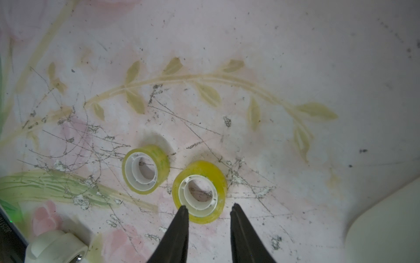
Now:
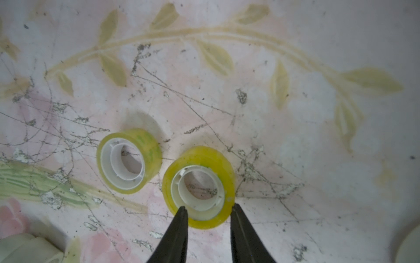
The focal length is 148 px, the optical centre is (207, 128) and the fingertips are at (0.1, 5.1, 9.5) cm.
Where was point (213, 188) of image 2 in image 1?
[208, 191]
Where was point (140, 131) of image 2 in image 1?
[154, 146]
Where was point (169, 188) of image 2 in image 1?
[177, 191]
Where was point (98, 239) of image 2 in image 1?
[117, 234]
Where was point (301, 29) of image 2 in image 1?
[266, 76]
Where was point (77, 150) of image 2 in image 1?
[104, 161]
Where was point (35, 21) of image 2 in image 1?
[80, 67]
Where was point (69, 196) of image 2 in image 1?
[96, 198]
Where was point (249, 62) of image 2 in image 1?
[231, 98]
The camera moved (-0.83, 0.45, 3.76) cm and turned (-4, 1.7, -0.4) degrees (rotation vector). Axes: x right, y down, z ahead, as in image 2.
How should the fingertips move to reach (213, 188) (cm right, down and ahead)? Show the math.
In image 1: (208, 191)
Lens distortion: small
Corrected for the turn = (208, 191) rotated by (4, -1.7, 0.4) degrees = (203, 179)
Disparity in x = 203 − 213 = -10 px
Pixels from centre = 203 − 207 = -4 px
Depth = (focal length × move right − pixels from centre × move ahead) / disparity = (148 × (-0.83) − (-4) × 3.76) / (-10) = (-122.84 − (-15.04)) / (-10) = -107.8 / (-10) = 10.8 cm
Right of the camera ≈ 0.4 cm
Down from the camera ≈ 4.1 cm
Offset = (right, down, depth) − fingertips = (0.4, 4.1, 10.8) − (0.1, 5.1, 9.5) = (0.3, -1.0, 1.3) cm
Between the fingers? no
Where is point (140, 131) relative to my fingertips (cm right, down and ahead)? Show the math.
In image 1: (154, 146)
Lens distortion: small
Corrected for the turn = (154, 146) rotated by (4, -1.7, 0.4) degrees = (149, 135)
Disparity in x = 149 − 140 = 9 px, too small to triangulate
Depth by eye ≈ 11.1 cm
Right of the camera = (x − centre x) × depth / focal length = (140 − 207) × 11.1 / 148 = -5.0 cm
Down from the camera = (y − centre y) × depth / focal length = (131 − 128) × 11.1 / 148 = 0.2 cm
Offset = (right, down, depth) − fingertips = (-5.0, 0.2, 11.1) − (0.1, 5.1, 9.5) = (-5.1, -4.9, 1.6) cm
Between the fingers? no
